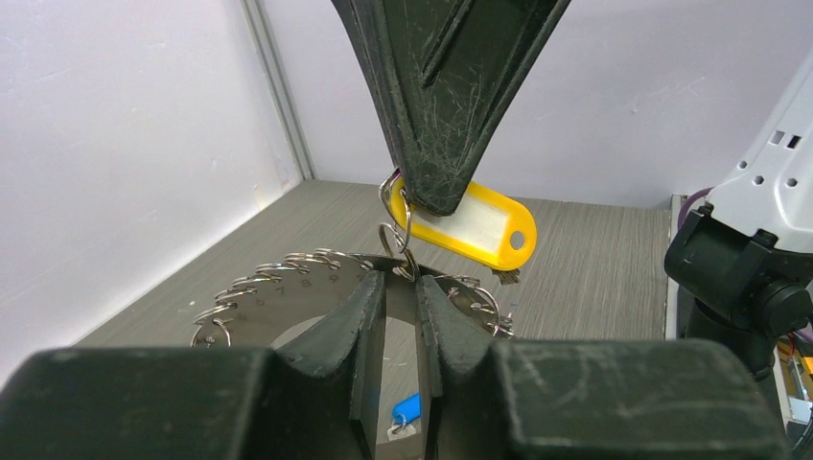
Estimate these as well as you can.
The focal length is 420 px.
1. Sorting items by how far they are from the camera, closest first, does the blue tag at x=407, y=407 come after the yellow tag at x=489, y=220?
Yes.
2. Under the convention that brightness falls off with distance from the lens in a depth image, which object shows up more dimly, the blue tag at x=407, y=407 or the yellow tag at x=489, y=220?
The blue tag.
